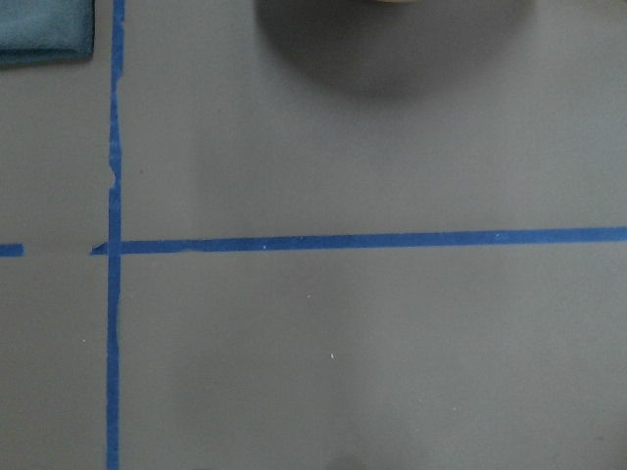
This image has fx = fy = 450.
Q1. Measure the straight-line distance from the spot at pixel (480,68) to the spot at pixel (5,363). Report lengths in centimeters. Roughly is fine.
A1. 41 cm

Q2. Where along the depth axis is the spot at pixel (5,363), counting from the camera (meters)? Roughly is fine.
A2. 0.34 m

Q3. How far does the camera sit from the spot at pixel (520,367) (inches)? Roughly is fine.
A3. 12 in

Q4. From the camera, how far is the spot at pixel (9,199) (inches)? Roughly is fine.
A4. 14 in

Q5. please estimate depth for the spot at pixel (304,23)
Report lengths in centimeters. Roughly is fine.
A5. 34 cm

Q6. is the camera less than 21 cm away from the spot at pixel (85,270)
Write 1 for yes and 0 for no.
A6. 0

